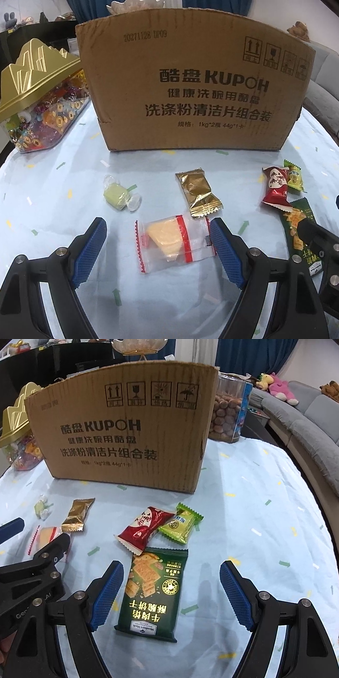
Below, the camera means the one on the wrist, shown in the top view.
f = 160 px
**Question:** The gold-lidded candy container at (40, 104) from the bench at (29, 209), distance in cm? Say it as you would aloud.
**Answer:** fifteen centimetres

**Question:** What depth would a depth sensor at the camera report for the bench at (29, 209) in cm? Say it as you would aloud.
**Answer:** thirteen centimetres

**Question:** Distance from camera: which is greater, the gold-lidded candy container at (40, 104) or the cardboard box at (194, 83)?
**Answer:** the gold-lidded candy container

**Question:** The spot at (129, 153) or the spot at (120, 266), which one's closer?
**Answer:** the spot at (120, 266)

**Question:** Where along the depth axis is the spot at (252, 249), counting from the camera in cm? Say it as you would aloud.
**Answer:** seven centimetres

